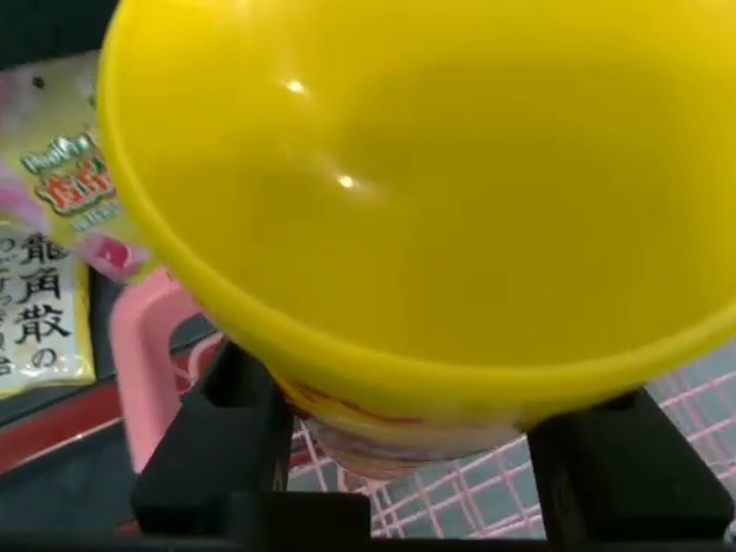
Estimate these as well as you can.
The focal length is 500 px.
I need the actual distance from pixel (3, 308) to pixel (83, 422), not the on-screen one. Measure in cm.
About 12.1 centimeters.
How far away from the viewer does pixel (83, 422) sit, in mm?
About 435 millimeters.
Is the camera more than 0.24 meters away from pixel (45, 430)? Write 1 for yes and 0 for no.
1
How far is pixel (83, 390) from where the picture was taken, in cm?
About 42.0 centimeters.
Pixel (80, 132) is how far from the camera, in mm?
About 326 millimeters.
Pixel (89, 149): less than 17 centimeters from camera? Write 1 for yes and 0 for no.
0
